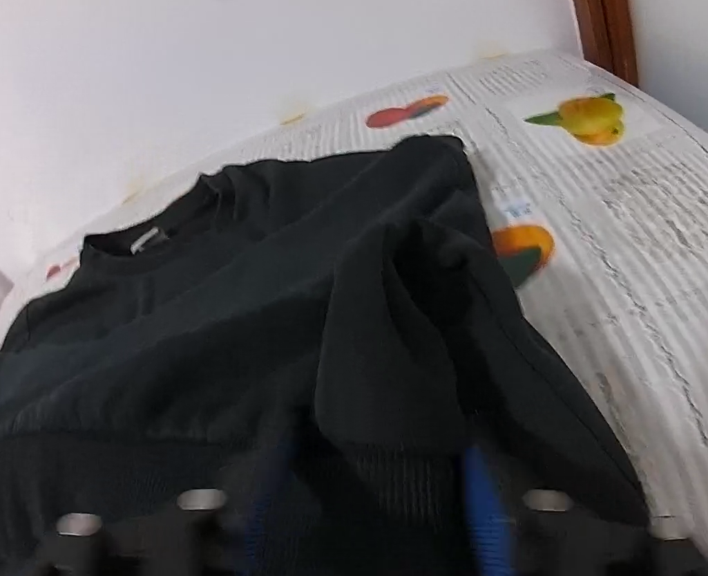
What depth would a depth sensor at the camera report for the spot at (431, 132)?

32.6 cm

Is the spot at (269, 207) nearer than 70 cm to the camera or not? Reply YES or NO.

YES

Need depth of the spot at (706, 386) from the camera.

11.8 cm

Guess how far the spot at (620, 128) is from the lens.

24.7 cm

From the spot at (269, 207), how far is the spot at (431, 132)?

14.1 cm

